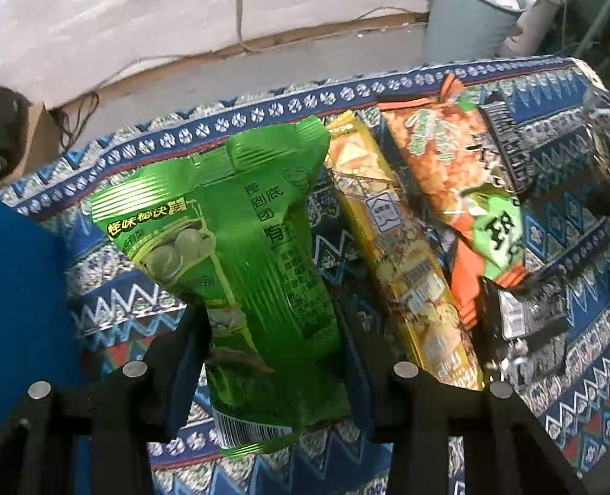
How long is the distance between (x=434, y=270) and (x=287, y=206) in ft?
0.456

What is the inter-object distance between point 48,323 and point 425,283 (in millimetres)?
243

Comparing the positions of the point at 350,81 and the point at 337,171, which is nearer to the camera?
the point at 337,171

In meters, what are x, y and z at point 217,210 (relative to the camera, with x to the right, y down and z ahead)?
(-0.024, -0.010, 0.088)

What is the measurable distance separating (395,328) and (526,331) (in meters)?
0.087

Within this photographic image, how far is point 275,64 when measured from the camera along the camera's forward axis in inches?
29.20

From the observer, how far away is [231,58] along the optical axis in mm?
741

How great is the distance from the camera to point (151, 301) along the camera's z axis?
19.1 cm

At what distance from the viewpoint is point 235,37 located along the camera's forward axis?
702 mm

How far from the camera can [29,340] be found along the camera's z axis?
0.140m

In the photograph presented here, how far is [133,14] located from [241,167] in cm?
73.4

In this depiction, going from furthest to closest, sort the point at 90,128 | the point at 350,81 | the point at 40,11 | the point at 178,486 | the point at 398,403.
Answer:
the point at 90,128 → the point at 40,11 → the point at 350,81 → the point at 178,486 → the point at 398,403

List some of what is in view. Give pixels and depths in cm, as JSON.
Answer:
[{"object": "grey bin", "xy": [471, 6], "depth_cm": 52.1}, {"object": "yellow snack pack", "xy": [400, 265], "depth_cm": 19.7}, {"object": "green snack bag", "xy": [248, 255], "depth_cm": 8.5}, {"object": "patterned tablecloth", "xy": [140, 309], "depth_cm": 18.8}]

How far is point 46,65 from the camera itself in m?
0.525

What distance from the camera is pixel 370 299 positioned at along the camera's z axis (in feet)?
0.726

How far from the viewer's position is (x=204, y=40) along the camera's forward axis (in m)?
0.676

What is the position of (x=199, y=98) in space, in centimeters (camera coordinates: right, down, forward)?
(-24.6, -35.6, 71.0)
